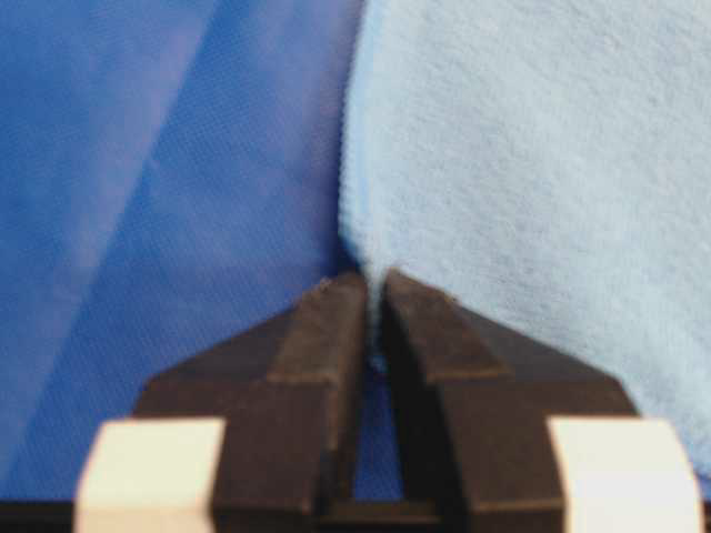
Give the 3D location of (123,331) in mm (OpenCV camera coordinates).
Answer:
(-46, 15, 149)

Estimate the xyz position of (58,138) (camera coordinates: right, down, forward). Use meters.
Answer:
(-0.065, -0.028, 0.160)

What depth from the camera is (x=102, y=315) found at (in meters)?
0.150

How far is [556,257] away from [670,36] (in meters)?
0.065

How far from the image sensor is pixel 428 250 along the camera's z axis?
0.553 ft

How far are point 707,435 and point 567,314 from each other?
4.2 centimetres

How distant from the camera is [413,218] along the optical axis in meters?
0.170

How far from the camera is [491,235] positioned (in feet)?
0.556

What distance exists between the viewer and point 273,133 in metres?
0.160

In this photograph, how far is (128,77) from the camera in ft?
0.538

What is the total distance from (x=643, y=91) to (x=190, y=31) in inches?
4.42

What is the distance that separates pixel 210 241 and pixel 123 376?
3.4 cm

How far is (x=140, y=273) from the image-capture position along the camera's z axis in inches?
5.99

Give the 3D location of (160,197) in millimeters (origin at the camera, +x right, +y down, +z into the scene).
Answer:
(-40, -14, 156)

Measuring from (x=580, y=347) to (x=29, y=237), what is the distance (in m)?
0.127

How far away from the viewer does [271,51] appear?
0.165 metres

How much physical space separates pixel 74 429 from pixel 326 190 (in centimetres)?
7.3

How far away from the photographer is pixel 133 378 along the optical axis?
14.7 cm
